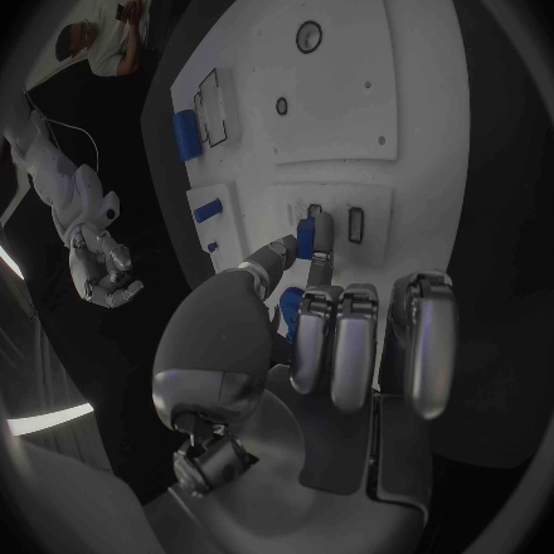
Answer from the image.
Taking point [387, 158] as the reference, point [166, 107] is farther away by 16.7 centimetres.
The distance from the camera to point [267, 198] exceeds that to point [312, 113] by 7.0 centimetres.
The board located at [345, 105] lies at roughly 8.7 centimetres from the camera.
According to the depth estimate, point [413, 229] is 9.9 centimetres from the camera.
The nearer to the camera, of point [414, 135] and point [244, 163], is point [414, 135].
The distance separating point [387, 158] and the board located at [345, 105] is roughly 4.0 centimetres.
